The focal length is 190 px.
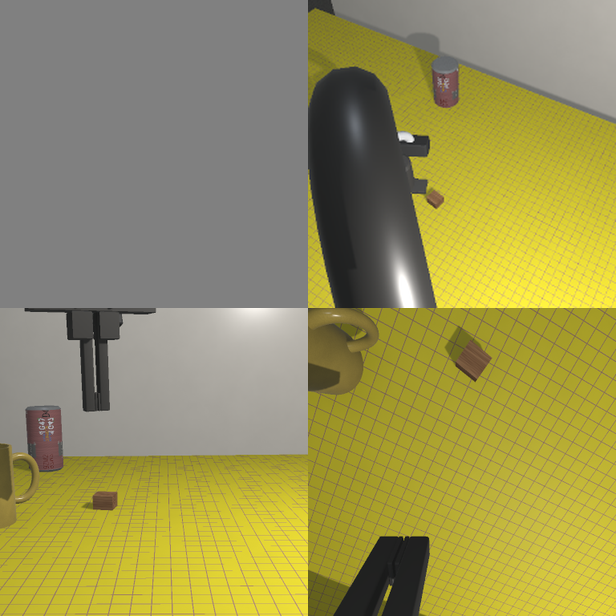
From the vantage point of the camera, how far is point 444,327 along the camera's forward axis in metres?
0.201

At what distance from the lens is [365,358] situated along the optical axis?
20.5 cm

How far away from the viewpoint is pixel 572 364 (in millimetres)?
215

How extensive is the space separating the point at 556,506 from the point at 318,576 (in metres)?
0.354

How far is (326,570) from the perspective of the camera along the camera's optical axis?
10.68 inches

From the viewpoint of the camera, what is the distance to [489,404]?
0.223m

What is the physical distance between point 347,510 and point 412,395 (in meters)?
0.174

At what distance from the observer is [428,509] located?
0.253 m

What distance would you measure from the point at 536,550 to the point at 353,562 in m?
0.264

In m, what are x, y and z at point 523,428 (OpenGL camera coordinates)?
(0.075, 0.040, -0.231)

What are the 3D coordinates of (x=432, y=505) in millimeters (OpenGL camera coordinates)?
(-39, -59, -252)

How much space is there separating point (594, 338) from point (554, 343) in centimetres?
4.4

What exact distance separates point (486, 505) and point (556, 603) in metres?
0.210

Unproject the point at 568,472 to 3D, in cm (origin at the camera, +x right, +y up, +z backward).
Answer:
(13.8, -1.4, -24.8)

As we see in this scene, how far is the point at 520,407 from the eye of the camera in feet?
0.738

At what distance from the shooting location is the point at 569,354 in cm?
21.3

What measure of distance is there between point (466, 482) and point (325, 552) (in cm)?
22.3

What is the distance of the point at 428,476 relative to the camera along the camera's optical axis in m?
0.242
